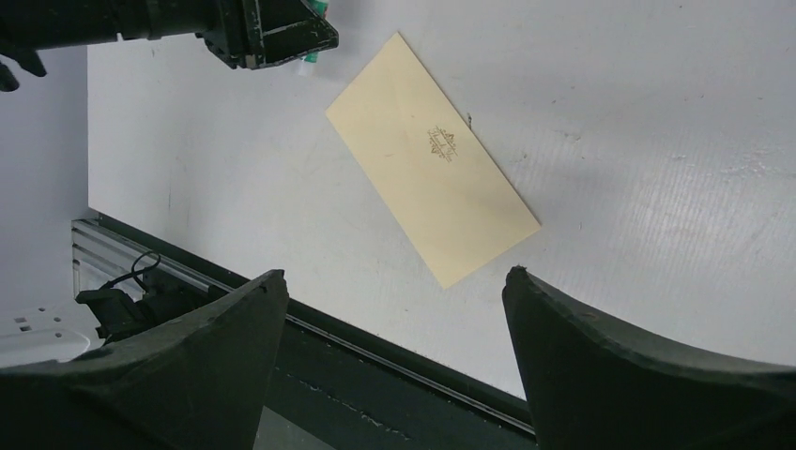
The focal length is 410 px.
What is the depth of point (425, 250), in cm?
39.2
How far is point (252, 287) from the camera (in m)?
0.12
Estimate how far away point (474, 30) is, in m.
0.34
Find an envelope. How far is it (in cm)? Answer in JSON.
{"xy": [460, 211], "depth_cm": 37.0}
